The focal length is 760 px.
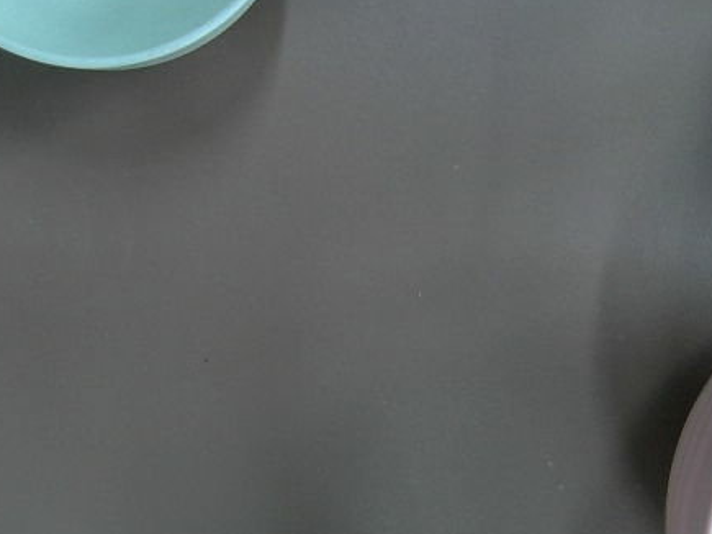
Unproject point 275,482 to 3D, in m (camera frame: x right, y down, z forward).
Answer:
(-0.032, 0.086, 0.301)

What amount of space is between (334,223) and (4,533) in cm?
18.3

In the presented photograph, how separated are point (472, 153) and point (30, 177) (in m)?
0.174

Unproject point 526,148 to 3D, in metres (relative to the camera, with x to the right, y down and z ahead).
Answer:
(0.066, -0.046, 0.299)

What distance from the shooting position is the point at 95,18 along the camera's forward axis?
282 millimetres

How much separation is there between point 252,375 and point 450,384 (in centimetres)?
7.9

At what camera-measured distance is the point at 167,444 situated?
299 mm

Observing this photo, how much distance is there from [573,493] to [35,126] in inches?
10.14

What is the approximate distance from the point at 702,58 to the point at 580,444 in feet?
0.517

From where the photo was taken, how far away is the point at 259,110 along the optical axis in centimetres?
29.5

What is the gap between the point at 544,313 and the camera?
301 mm

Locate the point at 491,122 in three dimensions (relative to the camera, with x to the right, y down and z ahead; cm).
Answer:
(5.3, -5.6, 29.8)

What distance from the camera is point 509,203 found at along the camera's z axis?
29.9 centimetres

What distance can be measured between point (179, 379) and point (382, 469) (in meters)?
0.089

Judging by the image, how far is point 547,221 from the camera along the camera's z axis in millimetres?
300

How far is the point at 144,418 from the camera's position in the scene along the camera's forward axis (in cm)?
29.8

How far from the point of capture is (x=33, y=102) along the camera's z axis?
0.292 meters

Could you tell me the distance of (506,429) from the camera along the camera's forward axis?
303 mm
